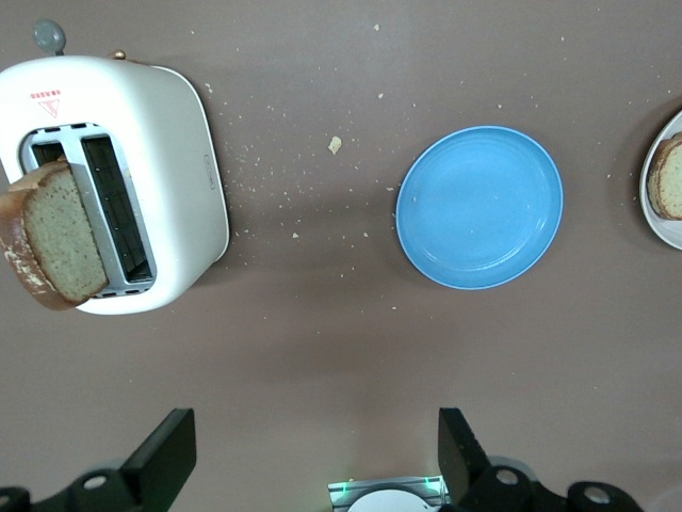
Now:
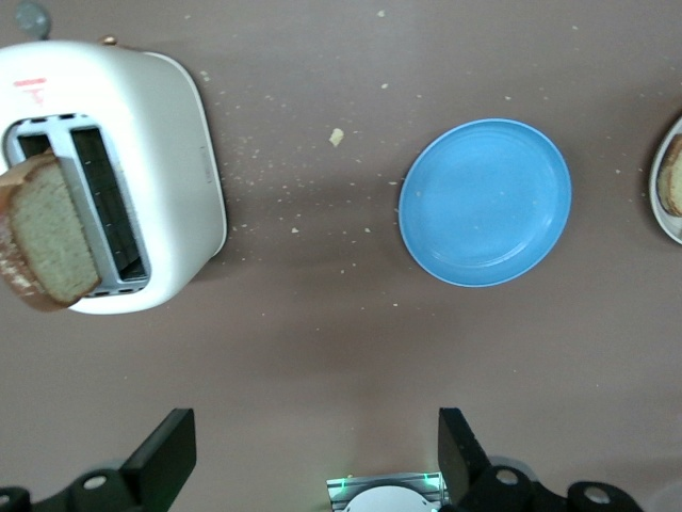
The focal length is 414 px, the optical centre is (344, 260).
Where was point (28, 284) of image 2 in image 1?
[40, 283]
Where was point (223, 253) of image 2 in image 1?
[226, 258]
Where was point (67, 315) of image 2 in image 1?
[75, 315]
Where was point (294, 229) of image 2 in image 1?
[295, 235]
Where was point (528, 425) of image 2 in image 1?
[527, 427]
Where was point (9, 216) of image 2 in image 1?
[24, 218]
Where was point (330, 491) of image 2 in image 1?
[332, 495]
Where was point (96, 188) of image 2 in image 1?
[105, 193]
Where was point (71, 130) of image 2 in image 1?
[83, 139]
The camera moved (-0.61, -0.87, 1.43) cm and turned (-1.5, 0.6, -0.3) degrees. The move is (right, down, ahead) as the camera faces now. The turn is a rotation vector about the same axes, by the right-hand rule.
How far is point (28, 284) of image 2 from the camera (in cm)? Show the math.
Same point in image 1: (40, 283)
Lens distortion: small
Without the rotation = (40, 283) rotated by (1.5, -0.6, 0.3) degrees = (34, 271)
Disparity in y = 271 - 284 = -13 px
Pixels from centre = 271 - 260 = 11 px
Depth = (focal length × move down - pixels from centre × move ahead) / disparity = (414 × (-0.87) - 11 × 1.43) / (-13) = (-360.18 - 15.73) / (-13) = -375.91 / (-13) = 28.9 cm
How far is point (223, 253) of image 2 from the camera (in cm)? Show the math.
Same point in image 1: (226, 258)
Lens distortion: small
Without the rotation = (226, 258) rotated by (1.5, -0.6, 0.3) degrees = (221, 247)
Disparity in y = 247 - 253 = -6 px, too small to triangulate
Depth ≈ 51.8 cm
